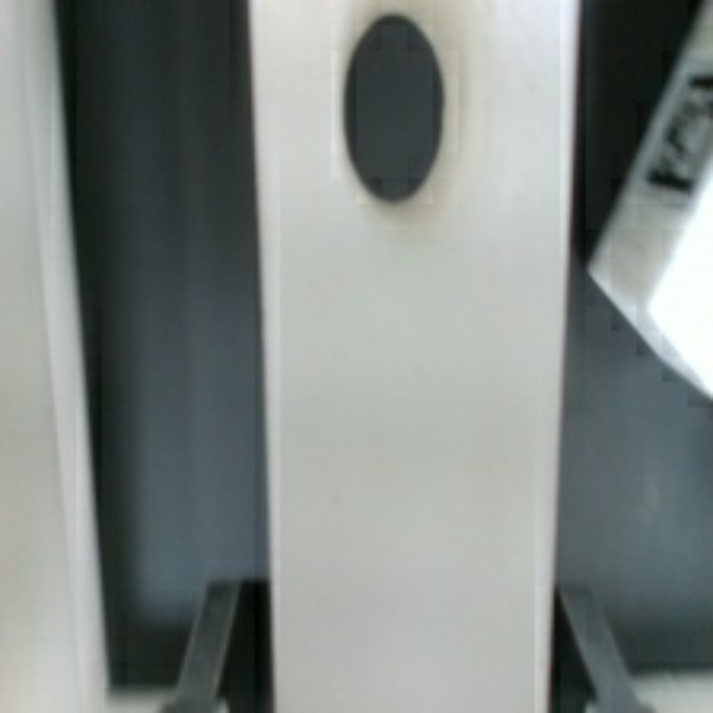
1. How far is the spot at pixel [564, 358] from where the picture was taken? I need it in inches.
6.3 inches
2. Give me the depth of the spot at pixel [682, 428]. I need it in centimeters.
16.6 centimeters
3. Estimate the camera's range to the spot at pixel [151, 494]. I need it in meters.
0.162 meters
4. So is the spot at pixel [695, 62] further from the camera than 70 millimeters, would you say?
Yes
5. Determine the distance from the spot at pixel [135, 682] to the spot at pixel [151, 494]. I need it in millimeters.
40 millimeters
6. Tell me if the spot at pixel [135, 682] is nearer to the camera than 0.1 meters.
No
